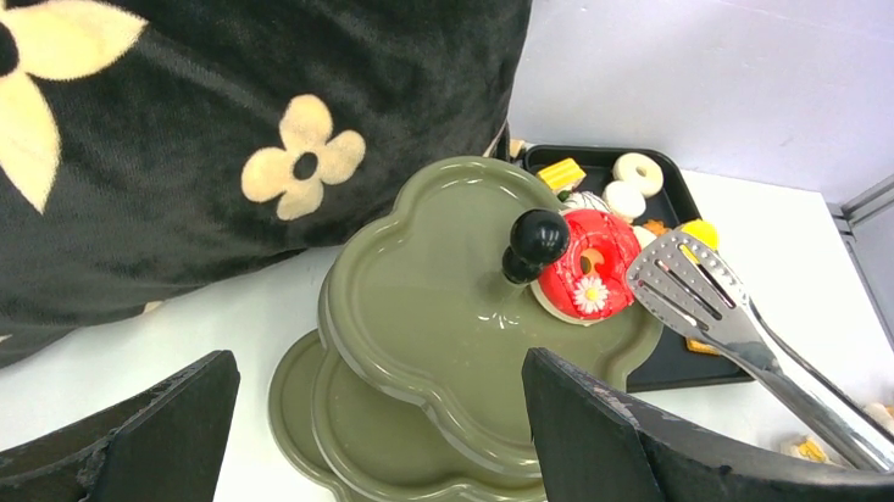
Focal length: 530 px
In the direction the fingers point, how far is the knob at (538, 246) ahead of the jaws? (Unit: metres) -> 0.098 metres
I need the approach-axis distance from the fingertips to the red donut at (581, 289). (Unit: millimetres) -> 108 millimetres
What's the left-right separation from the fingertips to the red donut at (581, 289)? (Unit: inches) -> 4.4 inches right
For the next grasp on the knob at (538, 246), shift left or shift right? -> Right
